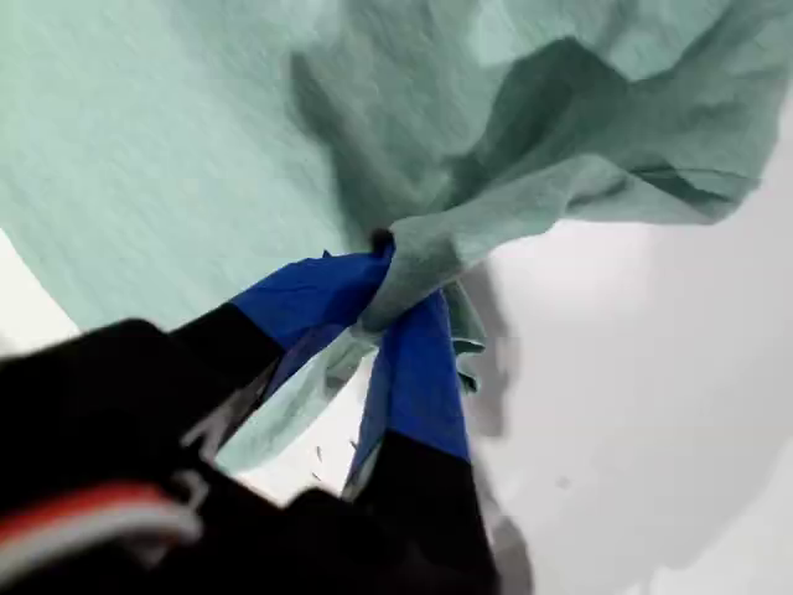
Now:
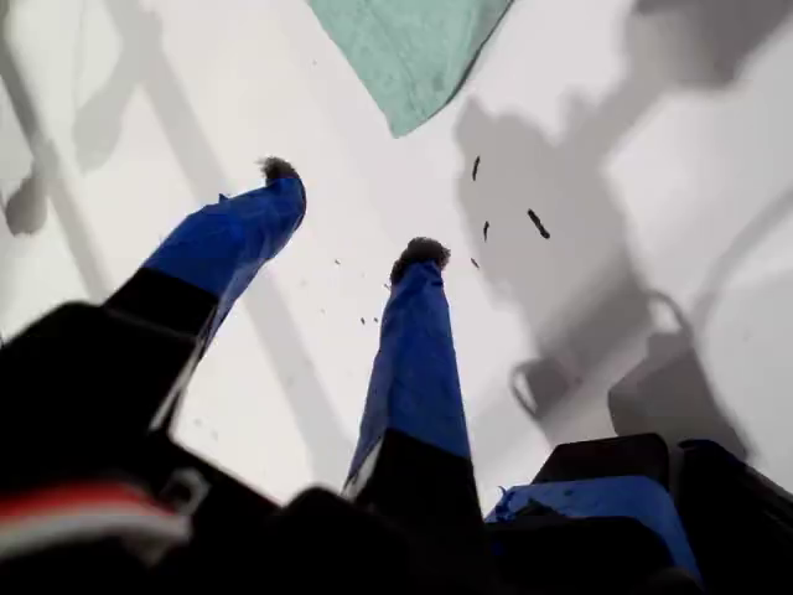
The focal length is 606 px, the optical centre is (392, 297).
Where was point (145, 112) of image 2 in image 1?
out of view
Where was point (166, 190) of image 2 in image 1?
out of view
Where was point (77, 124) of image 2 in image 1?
out of view
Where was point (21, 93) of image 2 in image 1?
out of view
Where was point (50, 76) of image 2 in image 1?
out of view
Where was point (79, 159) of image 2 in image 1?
out of view
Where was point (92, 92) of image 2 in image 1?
out of view
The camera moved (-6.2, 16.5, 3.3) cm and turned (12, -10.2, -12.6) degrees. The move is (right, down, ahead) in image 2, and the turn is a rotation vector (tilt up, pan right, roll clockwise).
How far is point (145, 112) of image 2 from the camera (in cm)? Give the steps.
Same point in image 1: out of view, so can't triangulate
Estimated depth ≈ 36.6 cm
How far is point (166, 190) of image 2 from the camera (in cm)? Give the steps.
Same point in image 1: out of view, so can't triangulate
Estimated depth ≈ 36.8 cm
